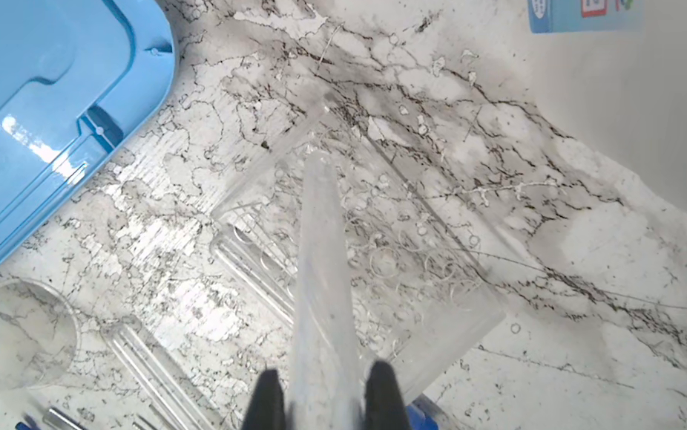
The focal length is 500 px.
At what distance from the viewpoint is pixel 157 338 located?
29.6 cm

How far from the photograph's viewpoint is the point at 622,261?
0.291 m

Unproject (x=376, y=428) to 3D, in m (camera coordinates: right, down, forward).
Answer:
(0.005, 0.029, 0.083)

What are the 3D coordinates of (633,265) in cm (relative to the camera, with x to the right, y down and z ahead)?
(15.7, 2.2, 29.2)

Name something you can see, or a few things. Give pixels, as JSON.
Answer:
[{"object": "slim clear blue-capped tube", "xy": [317, 242]}, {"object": "clear plastic rack", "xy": [422, 281]}]

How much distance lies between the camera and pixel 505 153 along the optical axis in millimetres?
271

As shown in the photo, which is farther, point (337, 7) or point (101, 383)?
point (101, 383)

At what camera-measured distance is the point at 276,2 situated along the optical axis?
24.3 centimetres

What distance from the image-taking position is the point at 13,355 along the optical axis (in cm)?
29.6

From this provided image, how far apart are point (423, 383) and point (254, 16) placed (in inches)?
8.41

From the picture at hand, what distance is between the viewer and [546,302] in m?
0.297

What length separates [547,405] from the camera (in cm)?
31.6

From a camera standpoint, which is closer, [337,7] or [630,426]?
[337,7]

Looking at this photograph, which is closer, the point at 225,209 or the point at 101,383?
the point at 225,209

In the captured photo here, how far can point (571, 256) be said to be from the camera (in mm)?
290

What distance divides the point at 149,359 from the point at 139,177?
0.098 meters

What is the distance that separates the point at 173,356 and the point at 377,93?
0.183 metres
